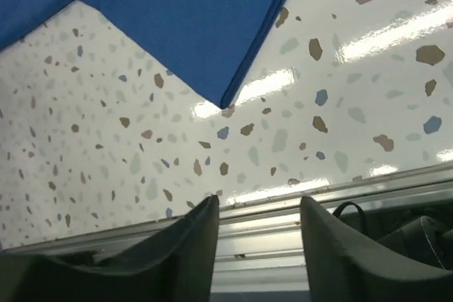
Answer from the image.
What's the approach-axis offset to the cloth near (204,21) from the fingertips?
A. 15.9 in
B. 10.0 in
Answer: B. 10.0 in
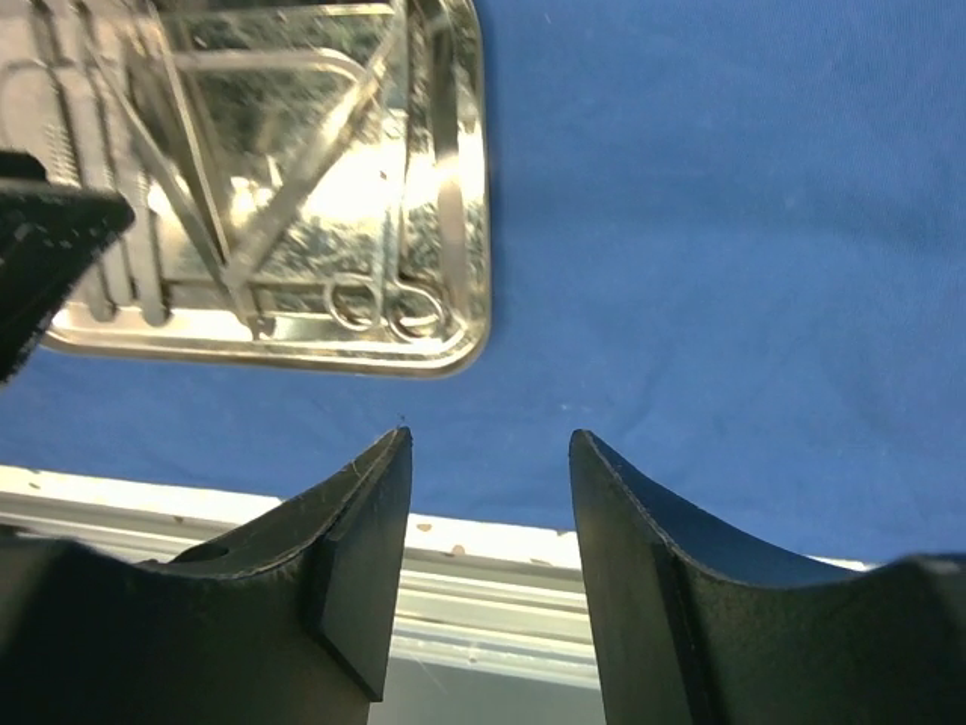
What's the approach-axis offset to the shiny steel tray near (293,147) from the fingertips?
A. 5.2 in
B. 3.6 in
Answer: A. 5.2 in
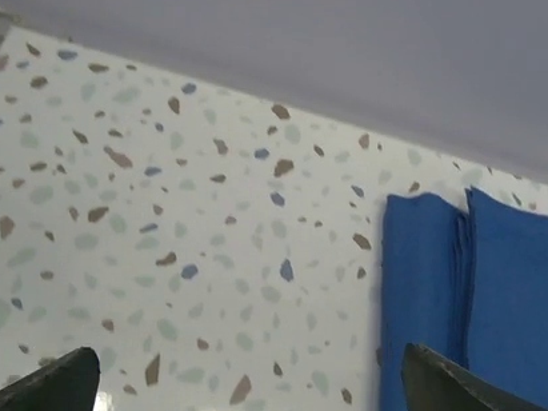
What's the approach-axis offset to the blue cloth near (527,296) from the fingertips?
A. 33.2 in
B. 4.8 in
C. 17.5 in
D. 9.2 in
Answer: D. 9.2 in
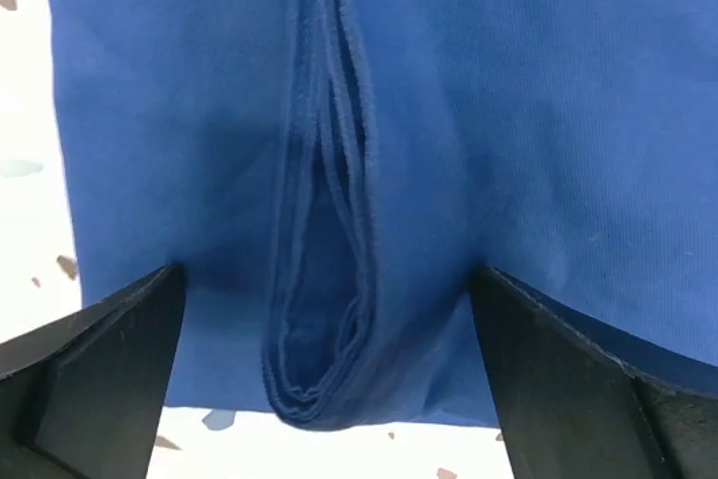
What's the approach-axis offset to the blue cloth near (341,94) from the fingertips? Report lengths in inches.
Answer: 1.0 in
